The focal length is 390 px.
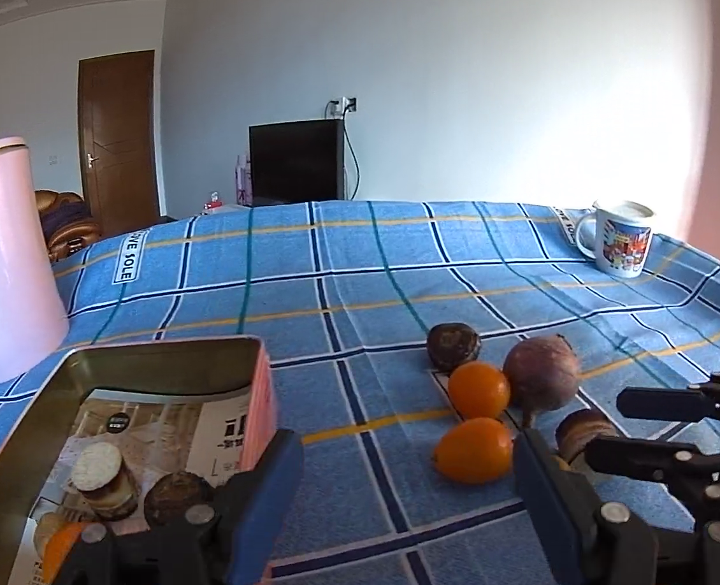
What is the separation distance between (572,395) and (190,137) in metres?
3.712

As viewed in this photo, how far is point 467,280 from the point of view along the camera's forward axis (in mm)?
425

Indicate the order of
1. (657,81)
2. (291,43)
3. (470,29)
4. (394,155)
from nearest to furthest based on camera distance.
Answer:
(657,81) < (470,29) < (394,155) < (291,43)

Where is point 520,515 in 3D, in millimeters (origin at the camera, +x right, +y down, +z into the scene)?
(75, 106, 153)

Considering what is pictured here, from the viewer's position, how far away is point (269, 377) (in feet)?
0.700

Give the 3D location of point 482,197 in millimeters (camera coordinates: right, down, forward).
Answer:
(459, -373, 1410)

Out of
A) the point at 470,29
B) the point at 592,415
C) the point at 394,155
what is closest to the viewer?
the point at 592,415

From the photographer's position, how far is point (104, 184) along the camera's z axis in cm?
344.0

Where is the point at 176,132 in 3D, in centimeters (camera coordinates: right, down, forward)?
(-184.4, -161.2, 335.0)

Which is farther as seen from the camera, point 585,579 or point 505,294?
point 505,294

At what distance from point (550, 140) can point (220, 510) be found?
139.5 centimetres

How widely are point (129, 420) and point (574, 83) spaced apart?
1407 mm

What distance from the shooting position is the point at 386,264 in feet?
1.475

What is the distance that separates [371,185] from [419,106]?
451 millimetres

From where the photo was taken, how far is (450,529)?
15.1 cm

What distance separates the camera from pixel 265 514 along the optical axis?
0.079m

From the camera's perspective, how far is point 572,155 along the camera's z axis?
1114 mm

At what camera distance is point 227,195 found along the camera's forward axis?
111.98 inches

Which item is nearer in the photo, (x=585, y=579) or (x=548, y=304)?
(x=585, y=579)

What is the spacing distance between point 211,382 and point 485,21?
4.963 feet

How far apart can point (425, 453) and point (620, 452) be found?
0.340ft

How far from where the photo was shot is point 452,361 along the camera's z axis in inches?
10.21
